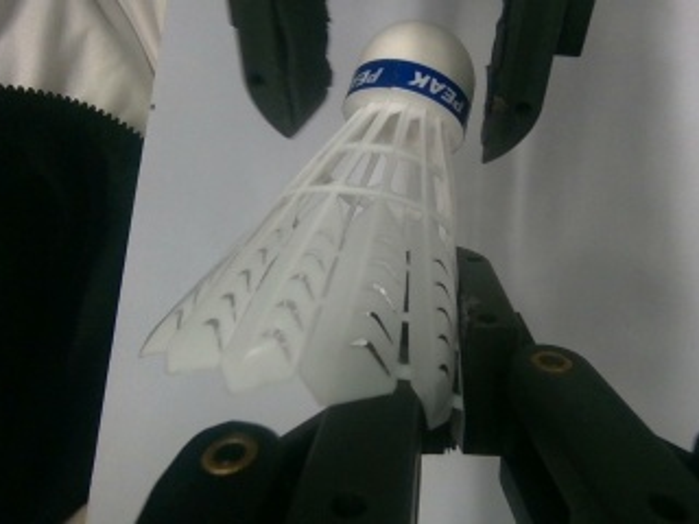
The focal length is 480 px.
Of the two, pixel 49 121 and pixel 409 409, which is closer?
pixel 409 409

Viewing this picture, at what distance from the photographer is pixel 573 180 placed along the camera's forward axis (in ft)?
0.566

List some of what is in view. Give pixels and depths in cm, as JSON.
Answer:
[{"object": "shuttlecock", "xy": [357, 271], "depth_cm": 7.1}]

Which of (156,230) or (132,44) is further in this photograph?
(132,44)

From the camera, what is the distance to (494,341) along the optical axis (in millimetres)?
77

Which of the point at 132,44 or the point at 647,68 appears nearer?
the point at 647,68

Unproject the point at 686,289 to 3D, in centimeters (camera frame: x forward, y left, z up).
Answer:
(16.1, -12.3, -1.0)

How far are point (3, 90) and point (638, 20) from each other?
25.2cm

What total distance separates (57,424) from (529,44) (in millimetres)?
227

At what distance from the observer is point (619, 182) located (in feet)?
0.558

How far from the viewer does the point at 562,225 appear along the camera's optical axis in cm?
17.0

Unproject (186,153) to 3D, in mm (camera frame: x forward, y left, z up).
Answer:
(195, 64, 43)

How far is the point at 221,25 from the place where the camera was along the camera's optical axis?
0.663ft

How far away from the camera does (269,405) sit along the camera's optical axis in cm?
17.4

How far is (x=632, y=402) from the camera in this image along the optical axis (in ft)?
0.518

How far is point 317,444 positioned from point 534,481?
3.1cm

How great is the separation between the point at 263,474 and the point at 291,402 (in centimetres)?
11.8

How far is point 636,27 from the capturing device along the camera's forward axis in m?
0.179
